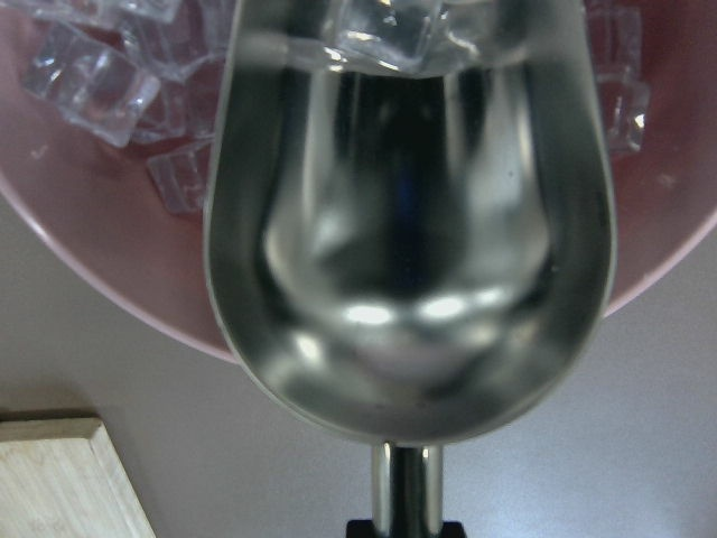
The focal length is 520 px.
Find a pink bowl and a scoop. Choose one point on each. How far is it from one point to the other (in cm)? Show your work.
Pink bowl: pixel (83, 193), depth ≈ 15.5 cm
Scoop: pixel (409, 249), depth ≈ 13.8 cm
Offset across the image ≈ 9.7 cm
Depth offset = 15.5 - 13.8 = 1.7 cm
Straight-line distance = sqrt(offset across the image^2 + depth offset^2) = sqrt(9.7^2 + 1.7^2) = 9.8 cm
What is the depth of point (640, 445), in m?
0.31
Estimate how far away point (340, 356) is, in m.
0.14
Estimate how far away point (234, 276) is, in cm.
13.8
